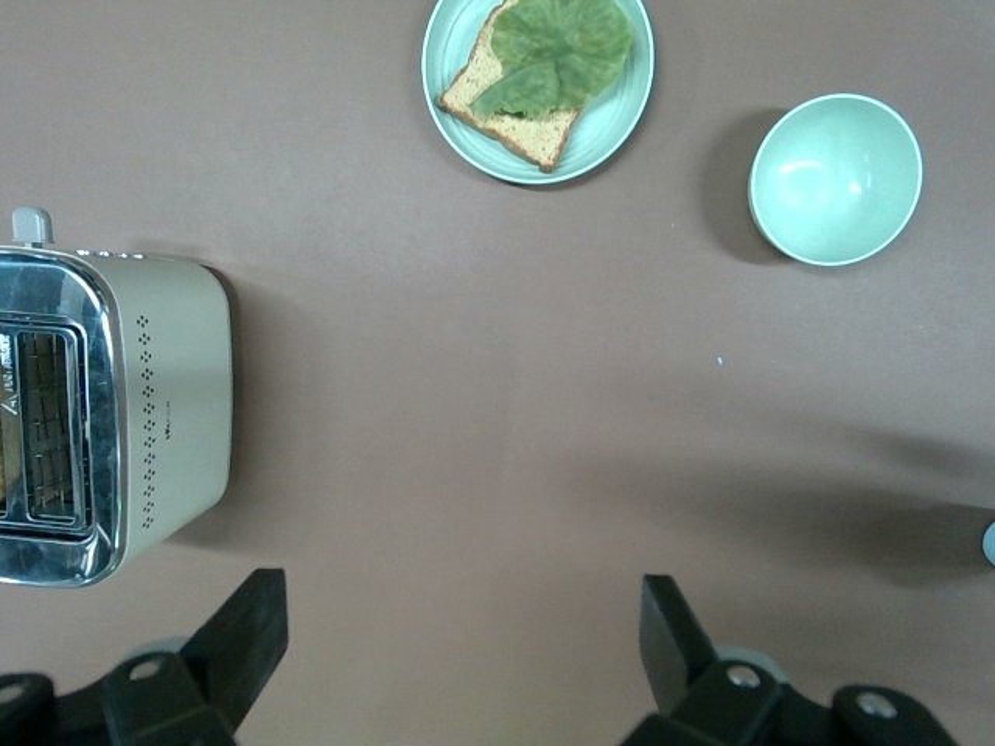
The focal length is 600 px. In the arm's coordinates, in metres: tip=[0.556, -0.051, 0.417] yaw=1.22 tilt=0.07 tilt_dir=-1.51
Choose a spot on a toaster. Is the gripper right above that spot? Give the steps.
Toaster: at (111, 418)
Spot straight below the gripper: (518, 394)
Gap right in the image ≈ -0.282 m
Gap up in the image ≈ 0.010 m, after correcting for the viewing angle (in raw pixels, the point is below the landing spot)
Image right, in the arm's axes = (cos(yaw), sin(yaw)) = (cos(1.22), sin(1.22)) = (0.344, 0.939)
Image up, in the arm's axes = (-sin(yaw), cos(yaw)) = (-0.939, 0.344)
Move = gap right · image right + gap up · image up = -0.282 · (0.344, 0.939) + 0.010 · (-0.939, 0.344) = (-0.106, -0.261) m
Target = tip + move = (0.556, -0.051) + (-0.106, -0.261) = (0.450, -0.312) m
Length of the move = √((-0.106)² + (-0.261)²) = 0.282 m
Lined up (within 0.02 m)? 0.282 ≥ 0.02, so no
